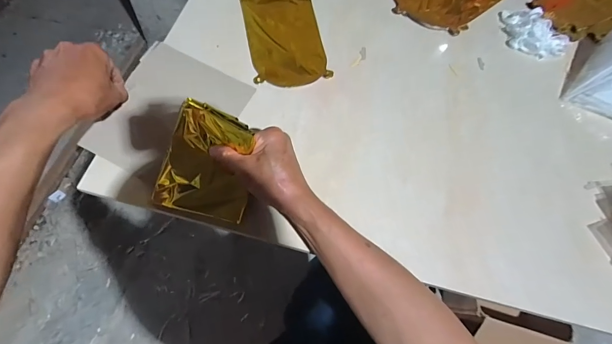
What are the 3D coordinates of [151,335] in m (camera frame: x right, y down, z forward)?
(-0.510, 0.539, 1.046)

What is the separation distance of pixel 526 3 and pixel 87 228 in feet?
4.799

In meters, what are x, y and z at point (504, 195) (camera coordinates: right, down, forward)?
(0.301, 0.035, 0.497)

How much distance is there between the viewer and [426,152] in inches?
18.47

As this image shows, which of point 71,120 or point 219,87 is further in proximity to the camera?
point 219,87

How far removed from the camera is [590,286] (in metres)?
0.437

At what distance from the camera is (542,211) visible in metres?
0.484

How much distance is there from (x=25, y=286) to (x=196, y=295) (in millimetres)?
607

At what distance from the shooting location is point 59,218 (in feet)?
3.842

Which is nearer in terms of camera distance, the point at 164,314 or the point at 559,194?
the point at 559,194

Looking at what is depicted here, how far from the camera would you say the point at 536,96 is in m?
0.534

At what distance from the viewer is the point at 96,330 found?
3.429 feet

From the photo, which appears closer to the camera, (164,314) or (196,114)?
(196,114)

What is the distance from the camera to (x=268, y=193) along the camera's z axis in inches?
14.14

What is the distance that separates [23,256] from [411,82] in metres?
1.463

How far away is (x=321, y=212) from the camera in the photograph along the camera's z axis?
353 mm

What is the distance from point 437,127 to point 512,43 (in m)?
0.249

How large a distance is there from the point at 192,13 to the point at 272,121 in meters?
0.255

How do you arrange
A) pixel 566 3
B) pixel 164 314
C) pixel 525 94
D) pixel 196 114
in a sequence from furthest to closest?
1. pixel 164 314
2. pixel 566 3
3. pixel 525 94
4. pixel 196 114

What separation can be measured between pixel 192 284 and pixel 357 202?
0.898m

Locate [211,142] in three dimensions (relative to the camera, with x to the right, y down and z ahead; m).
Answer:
(-0.118, -0.037, 0.395)

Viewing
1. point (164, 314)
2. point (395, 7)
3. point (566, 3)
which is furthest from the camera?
point (164, 314)

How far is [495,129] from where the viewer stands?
50.9 centimetres
